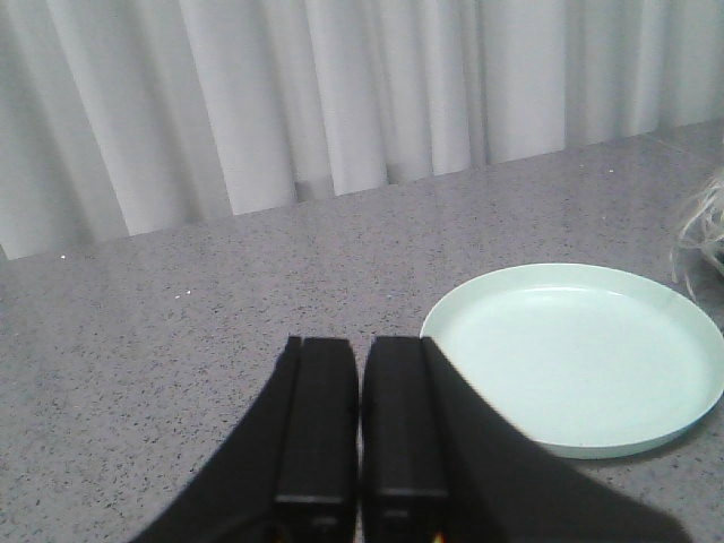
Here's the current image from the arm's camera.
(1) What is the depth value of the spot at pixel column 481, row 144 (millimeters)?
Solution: That's 737 mm.
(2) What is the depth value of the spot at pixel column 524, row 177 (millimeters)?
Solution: That's 658 mm.
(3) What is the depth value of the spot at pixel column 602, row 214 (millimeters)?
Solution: That's 543 mm.
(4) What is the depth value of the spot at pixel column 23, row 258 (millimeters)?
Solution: That's 682 mm.
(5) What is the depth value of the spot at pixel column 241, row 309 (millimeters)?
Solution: That's 494 mm.
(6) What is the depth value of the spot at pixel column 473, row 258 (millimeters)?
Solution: That's 508 mm.
